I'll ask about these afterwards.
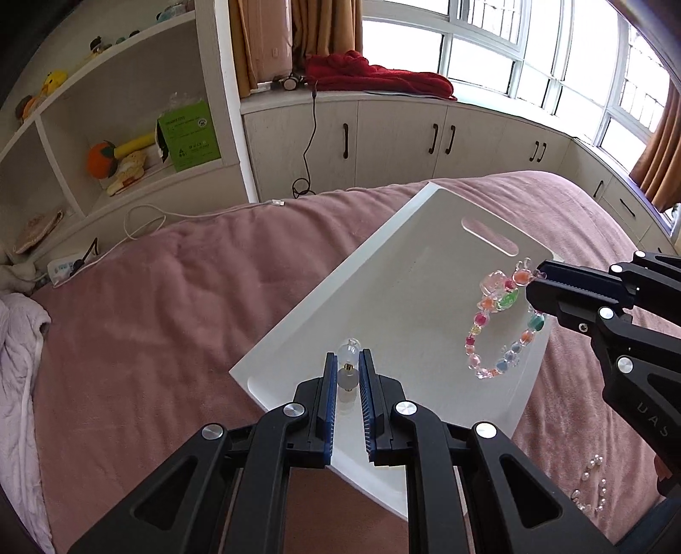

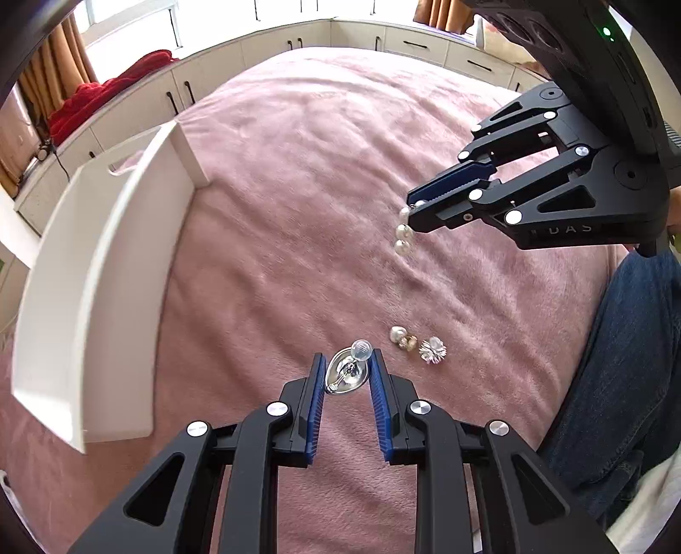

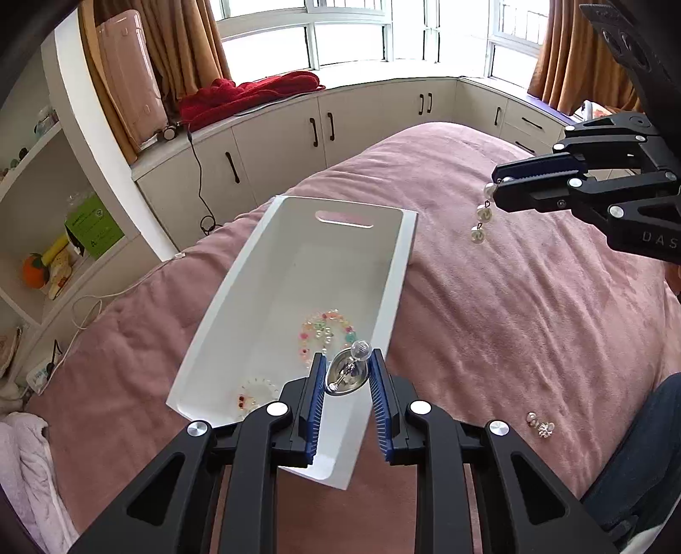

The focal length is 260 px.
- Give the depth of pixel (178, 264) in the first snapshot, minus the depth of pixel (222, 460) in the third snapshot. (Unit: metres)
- 0.266 m
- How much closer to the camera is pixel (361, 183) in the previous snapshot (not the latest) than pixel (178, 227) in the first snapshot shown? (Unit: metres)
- 0.122 m
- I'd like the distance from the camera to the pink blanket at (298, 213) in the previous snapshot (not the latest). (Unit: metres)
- approx. 0.243 m
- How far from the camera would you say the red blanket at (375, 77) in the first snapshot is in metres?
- approx. 0.641 m
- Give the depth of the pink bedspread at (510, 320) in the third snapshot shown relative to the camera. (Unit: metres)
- approx. 0.303 m
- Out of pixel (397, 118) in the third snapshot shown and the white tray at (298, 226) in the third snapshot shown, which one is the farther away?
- pixel (397, 118) in the third snapshot shown
